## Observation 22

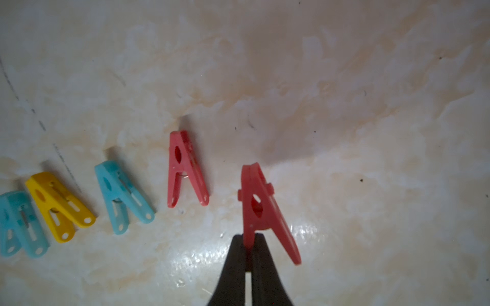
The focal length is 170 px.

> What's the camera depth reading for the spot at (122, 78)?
0.129 m
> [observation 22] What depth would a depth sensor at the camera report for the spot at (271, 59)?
0.119 m
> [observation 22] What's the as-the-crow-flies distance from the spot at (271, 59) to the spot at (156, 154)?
0.110 m
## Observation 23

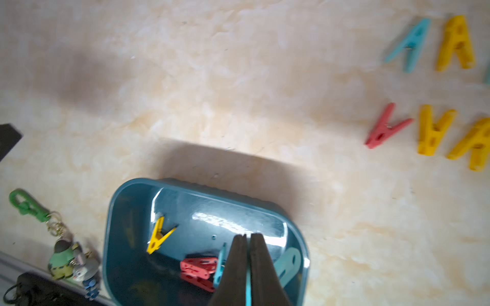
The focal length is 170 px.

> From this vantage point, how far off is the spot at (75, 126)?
0.301 m
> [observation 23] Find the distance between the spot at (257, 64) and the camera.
0.246 m
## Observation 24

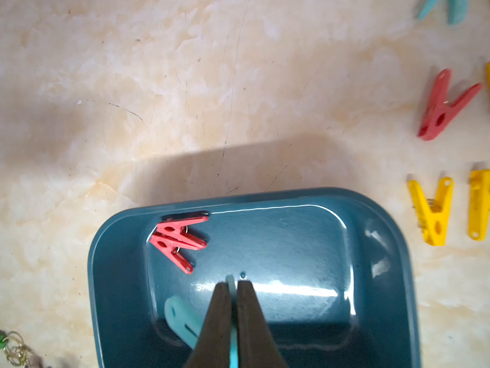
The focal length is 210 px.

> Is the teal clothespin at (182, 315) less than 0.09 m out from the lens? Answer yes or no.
no
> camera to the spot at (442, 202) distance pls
0.193 m
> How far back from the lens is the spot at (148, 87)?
0.227 m
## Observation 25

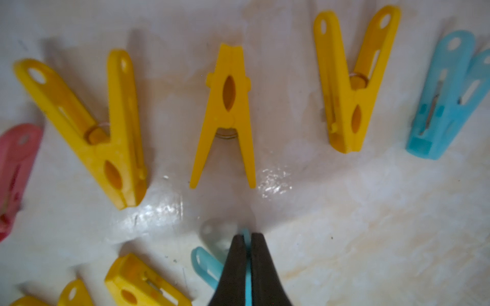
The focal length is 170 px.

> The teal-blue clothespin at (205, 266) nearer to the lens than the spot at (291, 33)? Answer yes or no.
no
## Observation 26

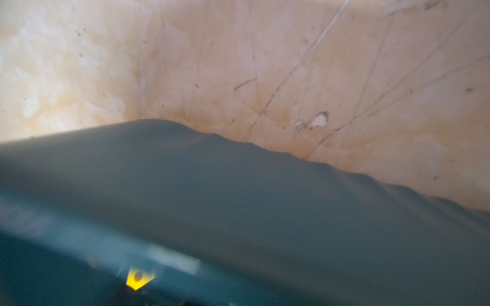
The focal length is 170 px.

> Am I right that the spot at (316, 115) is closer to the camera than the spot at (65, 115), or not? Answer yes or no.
yes
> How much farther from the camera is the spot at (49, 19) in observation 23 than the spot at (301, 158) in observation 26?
0.224 m
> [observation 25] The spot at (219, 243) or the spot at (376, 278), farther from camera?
the spot at (376, 278)
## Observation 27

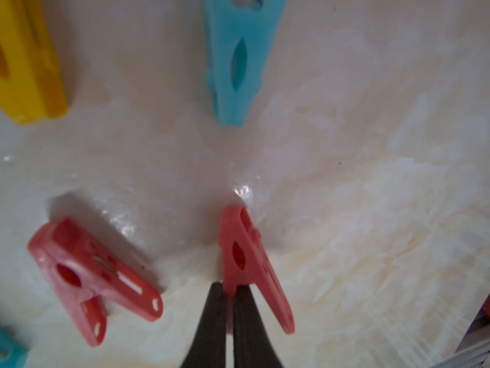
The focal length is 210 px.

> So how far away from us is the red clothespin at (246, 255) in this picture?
0.079 m
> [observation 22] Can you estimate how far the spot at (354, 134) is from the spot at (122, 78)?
0.175 m
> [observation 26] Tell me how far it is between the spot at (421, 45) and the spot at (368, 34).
0.018 m
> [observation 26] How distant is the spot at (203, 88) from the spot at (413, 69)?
0.083 m
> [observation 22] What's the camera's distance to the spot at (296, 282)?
0.146 m
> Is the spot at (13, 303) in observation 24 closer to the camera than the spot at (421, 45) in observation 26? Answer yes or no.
no
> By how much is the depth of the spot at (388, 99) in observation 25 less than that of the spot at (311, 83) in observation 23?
0.144 m
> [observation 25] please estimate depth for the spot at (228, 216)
0.096 m
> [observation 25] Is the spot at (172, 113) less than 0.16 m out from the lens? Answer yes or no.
yes
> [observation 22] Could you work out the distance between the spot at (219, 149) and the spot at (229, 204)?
0.042 m
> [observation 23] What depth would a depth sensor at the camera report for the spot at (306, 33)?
0.234 m
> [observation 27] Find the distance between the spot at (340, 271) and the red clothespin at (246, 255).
0.080 m
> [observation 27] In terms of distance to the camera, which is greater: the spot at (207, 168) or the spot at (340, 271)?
the spot at (340, 271)
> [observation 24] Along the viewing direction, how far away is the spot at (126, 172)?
0.233 m
